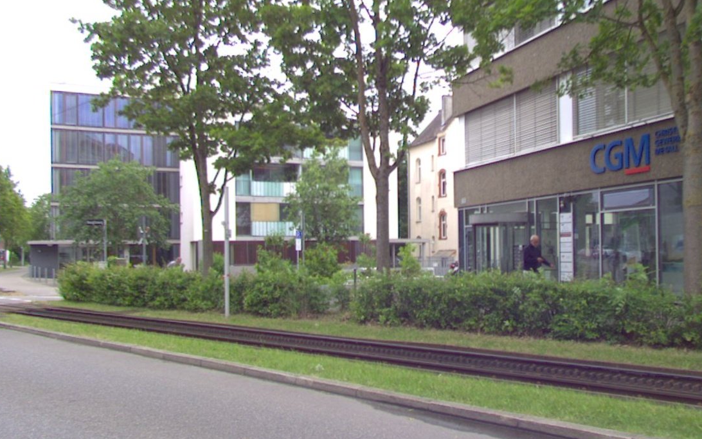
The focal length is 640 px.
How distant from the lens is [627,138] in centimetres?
1551

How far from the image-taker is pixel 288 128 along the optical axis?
1589 cm

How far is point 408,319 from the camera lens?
41.6ft

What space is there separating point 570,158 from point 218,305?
33.5 ft

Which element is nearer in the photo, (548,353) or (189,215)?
(548,353)

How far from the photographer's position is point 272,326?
549 inches

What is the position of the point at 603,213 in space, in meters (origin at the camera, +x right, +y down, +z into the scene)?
(6.60, -0.15, 16.46)

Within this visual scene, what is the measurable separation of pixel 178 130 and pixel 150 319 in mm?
5431

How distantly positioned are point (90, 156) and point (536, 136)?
125 feet

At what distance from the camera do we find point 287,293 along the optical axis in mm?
14834

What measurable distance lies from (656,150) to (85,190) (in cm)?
3332

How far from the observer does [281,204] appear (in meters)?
45.0

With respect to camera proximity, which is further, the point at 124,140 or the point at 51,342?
the point at 124,140

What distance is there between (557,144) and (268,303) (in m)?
9.23

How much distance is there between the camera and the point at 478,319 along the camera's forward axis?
11150 millimetres

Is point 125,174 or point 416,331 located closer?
point 416,331

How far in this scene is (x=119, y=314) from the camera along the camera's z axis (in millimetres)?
18345

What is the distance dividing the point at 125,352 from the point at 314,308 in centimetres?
523

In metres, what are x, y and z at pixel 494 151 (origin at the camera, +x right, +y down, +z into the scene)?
(4.84, -2.22, 21.35)

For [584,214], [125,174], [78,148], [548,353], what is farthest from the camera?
[78,148]

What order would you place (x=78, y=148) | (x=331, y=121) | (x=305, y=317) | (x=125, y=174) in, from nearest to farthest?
(x=305, y=317) → (x=331, y=121) → (x=125, y=174) → (x=78, y=148)

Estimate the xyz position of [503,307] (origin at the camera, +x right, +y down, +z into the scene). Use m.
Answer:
(2.62, 1.47, 10.80)

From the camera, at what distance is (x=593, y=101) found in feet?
55.1
